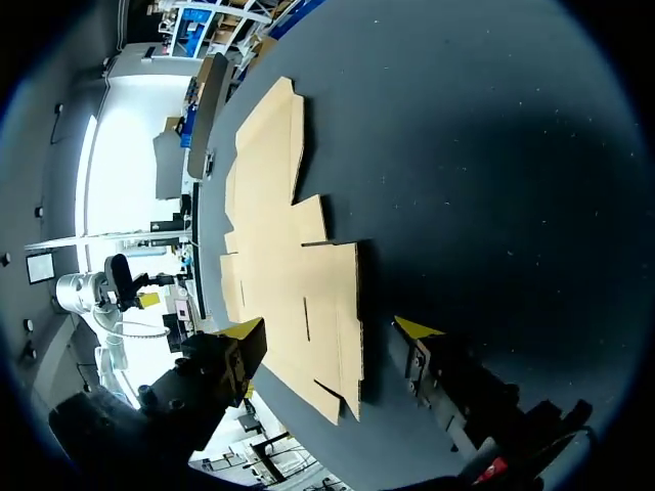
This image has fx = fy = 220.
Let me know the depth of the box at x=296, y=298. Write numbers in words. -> Eight inches
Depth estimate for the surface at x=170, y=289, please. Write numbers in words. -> One hundred two inches
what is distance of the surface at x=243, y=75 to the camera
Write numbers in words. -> Seventy-seven inches
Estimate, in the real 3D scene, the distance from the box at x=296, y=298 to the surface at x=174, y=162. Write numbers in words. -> One hundred twenty-five inches
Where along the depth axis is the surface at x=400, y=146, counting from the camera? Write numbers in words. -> Four inches
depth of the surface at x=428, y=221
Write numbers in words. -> Four inches
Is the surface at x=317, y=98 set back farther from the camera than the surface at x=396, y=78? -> Yes
